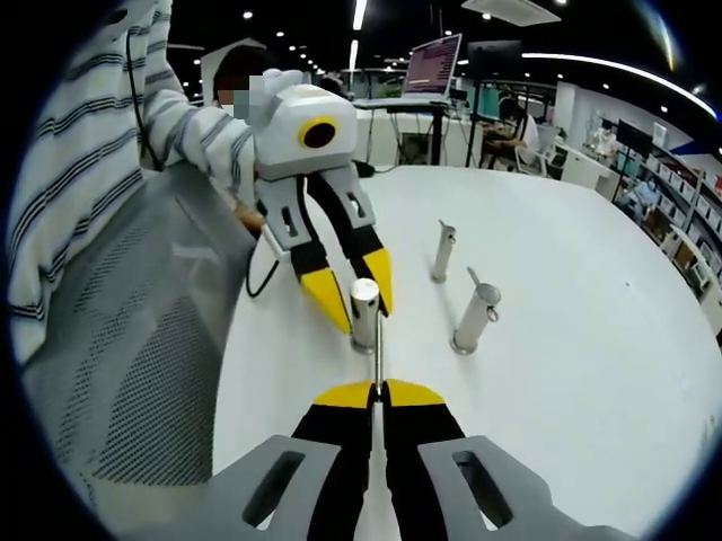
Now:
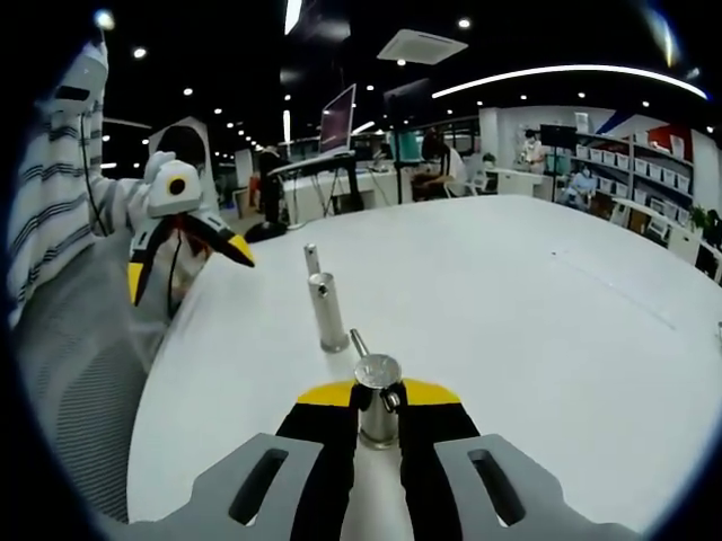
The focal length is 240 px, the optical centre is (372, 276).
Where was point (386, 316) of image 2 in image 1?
[502, 319]
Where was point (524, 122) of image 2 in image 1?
[601, 110]
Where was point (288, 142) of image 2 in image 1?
[352, 70]
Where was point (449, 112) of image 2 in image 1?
[527, 75]
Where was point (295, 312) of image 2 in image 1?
[410, 293]
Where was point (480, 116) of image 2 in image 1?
[557, 88]
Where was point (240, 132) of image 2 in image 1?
[303, 55]
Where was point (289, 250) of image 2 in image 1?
[382, 202]
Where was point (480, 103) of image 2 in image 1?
[560, 76]
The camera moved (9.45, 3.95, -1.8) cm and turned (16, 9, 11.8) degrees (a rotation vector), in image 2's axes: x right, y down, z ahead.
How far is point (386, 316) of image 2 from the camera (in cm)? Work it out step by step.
Same point in image 1: (502, 319)
Lens distortion: too large to triangulate
Depth by eye: about 23.0 cm
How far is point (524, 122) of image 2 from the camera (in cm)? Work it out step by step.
Same point in image 1: (601, 110)
Lens distortion: too large to triangulate
Depth by eye: about 373.1 cm
